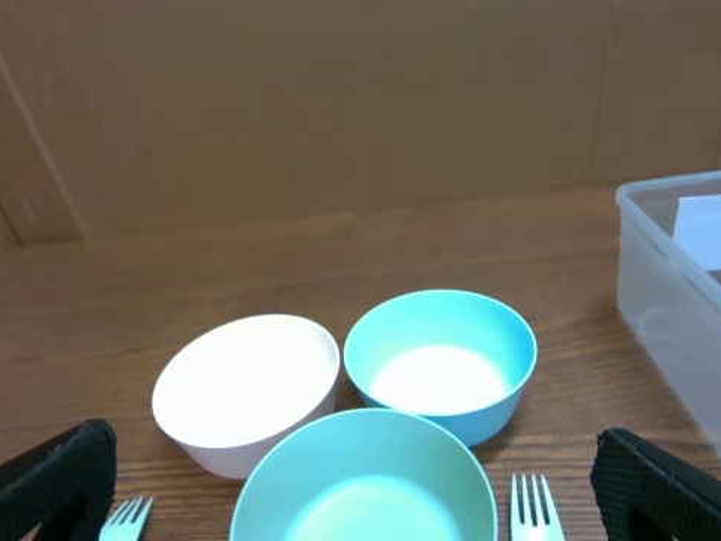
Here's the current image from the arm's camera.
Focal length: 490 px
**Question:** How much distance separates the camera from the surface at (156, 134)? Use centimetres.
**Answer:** 58cm

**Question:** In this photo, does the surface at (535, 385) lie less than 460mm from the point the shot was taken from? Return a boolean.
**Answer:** true

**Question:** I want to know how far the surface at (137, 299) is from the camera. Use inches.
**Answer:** 20in

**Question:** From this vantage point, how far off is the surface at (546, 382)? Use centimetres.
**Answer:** 33cm

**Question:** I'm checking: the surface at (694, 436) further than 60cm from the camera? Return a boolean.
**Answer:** false

